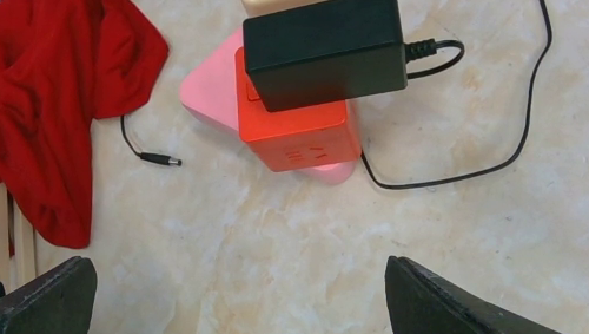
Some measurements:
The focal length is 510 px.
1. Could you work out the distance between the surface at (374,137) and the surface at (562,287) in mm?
140 millimeters
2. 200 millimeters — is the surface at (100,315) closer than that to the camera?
no
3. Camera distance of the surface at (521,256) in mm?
293 millimeters
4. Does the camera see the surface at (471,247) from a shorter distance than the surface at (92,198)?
yes
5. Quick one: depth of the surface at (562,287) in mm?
281 millimeters
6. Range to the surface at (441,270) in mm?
309 millimeters
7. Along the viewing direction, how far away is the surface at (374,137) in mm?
349 millimeters
